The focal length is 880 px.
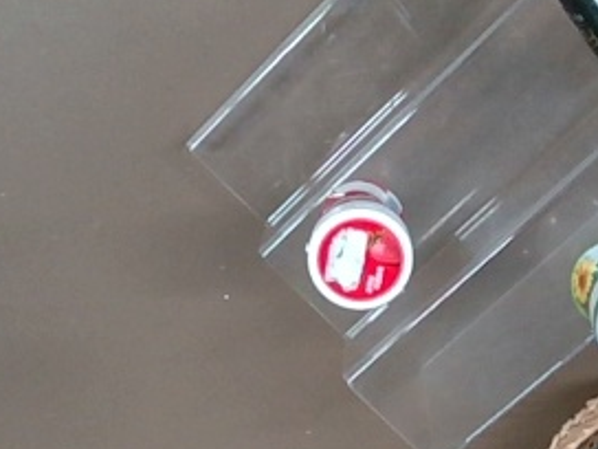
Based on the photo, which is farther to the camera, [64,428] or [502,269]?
[64,428]

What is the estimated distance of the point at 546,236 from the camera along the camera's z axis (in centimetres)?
53.4

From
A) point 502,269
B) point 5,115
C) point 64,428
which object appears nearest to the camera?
point 502,269

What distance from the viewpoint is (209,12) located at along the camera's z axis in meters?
0.579

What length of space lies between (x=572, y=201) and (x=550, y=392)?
6.00 inches

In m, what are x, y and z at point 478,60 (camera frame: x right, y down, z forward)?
(0.117, -0.107, 0.569)

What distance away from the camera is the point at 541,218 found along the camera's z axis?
1.865 feet

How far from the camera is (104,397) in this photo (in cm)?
65.2

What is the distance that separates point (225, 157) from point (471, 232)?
0.574 ft

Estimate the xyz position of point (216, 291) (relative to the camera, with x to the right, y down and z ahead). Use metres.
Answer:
(-0.058, 0.048, 0.623)

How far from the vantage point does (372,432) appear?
2.104 feet

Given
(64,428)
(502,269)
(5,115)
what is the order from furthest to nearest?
(64,428)
(5,115)
(502,269)

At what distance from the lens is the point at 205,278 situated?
622 millimetres

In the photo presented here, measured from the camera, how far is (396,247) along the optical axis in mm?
413

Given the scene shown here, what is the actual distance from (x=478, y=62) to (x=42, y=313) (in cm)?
35.2

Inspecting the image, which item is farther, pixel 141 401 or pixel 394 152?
pixel 141 401

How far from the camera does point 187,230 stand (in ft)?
2.017

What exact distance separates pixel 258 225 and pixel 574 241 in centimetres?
22.0

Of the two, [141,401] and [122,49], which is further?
[141,401]

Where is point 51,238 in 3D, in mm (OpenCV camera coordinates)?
(-171, 10, 624)

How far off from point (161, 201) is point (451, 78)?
214mm

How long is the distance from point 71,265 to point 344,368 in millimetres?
206

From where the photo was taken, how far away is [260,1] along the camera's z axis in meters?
0.575
